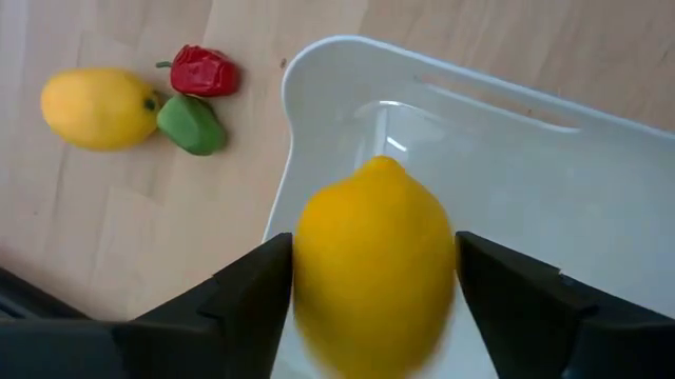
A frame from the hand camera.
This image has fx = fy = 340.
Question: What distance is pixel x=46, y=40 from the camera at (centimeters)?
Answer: About 23.4cm.

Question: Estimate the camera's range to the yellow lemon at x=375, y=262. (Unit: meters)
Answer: About 0.085m.

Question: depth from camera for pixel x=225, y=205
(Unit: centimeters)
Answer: About 21.6cm.

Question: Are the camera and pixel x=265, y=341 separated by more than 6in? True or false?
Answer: False.

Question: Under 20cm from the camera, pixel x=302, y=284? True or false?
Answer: True.

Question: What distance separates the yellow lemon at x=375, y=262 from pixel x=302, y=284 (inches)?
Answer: About 0.9in.

